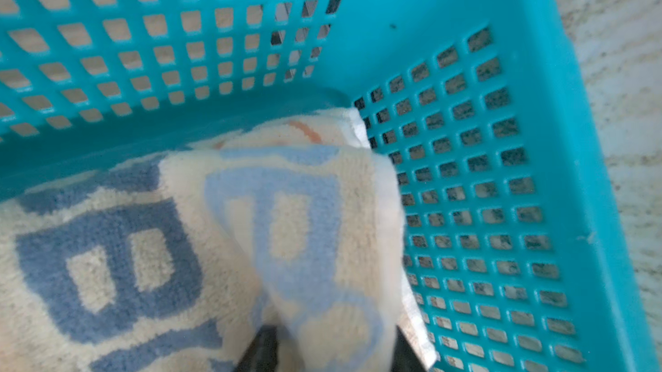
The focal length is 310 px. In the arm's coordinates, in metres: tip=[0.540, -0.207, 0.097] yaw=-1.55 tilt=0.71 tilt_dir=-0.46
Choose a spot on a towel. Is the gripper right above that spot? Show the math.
Towel: at (309, 244)
Going straight down, the gripper lands at: (326, 347)
Offset right in the picture ~ -0.009 m
Offset up in the picture ~ 0.030 m
Picture right, in the arm's axes = (cos(yaw), sin(yaw)) = (cos(-1.55), sin(-1.55)) = (0.021, -1.000)
Picture up, in the arm's axes = (-sin(yaw), cos(yaw)) = (1.000, 0.021)
Move = offset right * picture right + offset up * picture up = -0.009 * (0.021, -1.000) + 0.030 * (1.000, 0.021) = (0.030, 0.010) m
Target = tip + move = (0.540, -0.207) + (0.030, 0.010) = (0.570, -0.197) m
Length of the move = sqrt(0.030**2 + 0.010**2) = 0.032 m
Lined up (within 0.02 m)? 0.032 >= 0.02, so no
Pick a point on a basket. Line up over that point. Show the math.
Basket: at (535, 46)
Going straight down, the gripper lands at: (326, 347)
Offset right in the picture ~ 0.059 m
Offset up in the picture ~ 0.088 m
Picture right, in the arm's axes = (cos(yaw), sin(yaw)) = (cos(-1.55), sin(-1.55)) = (0.021, -1.000)
Picture up, in the arm's axes = (-sin(yaw), cos(yaw)) = (1.000, 0.021)
Move = offset right * picture right + offset up * picture up = 0.059 * (0.021, -1.000) + 0.088 * (1.000, 0.021) = (0.089, -0.057) m
Target = tip + move = (0.540, -0.207) + (0.089, -0.057) = (0.629, -0.264) m
Length of the move = sqrt(0.089**2 + (-0.057)**2) = 0.106 m
Already lined up (within 0.02 m)? 0.106 >= 0.02, so no
